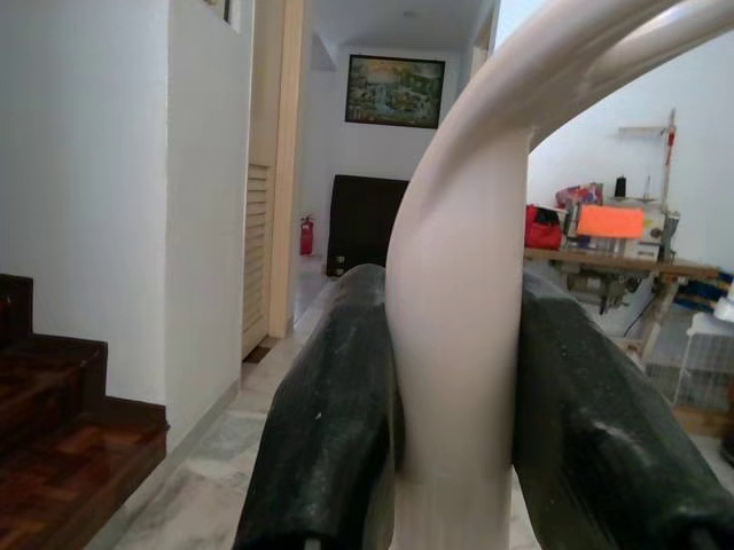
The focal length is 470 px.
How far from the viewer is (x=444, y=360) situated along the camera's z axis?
0.217ft

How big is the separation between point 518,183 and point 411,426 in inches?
1.58

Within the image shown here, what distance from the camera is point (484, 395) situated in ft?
0.224

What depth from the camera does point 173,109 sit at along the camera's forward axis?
1.039m

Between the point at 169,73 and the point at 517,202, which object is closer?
the point at 517,202

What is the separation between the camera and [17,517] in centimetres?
83.7

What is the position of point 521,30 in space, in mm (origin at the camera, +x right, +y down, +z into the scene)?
(20, -31, 60)

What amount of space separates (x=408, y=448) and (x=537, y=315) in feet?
0.096

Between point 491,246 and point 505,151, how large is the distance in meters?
0.013

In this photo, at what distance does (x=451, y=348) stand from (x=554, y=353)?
15mm

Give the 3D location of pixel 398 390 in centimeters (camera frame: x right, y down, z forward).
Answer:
(0.4, 1.9, 7.1)

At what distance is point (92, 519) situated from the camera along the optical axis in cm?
88.8

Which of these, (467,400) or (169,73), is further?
(169,73)

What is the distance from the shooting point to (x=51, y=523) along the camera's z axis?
2.743ft

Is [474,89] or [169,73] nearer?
[474,89]

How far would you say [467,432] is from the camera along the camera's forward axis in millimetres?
69

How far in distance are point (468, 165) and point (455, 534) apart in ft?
0.195

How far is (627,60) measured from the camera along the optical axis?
6.4 centimetres

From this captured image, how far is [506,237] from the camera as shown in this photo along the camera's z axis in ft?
0.218

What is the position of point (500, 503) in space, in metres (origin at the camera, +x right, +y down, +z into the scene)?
(0.022, 0.041, 0.078)
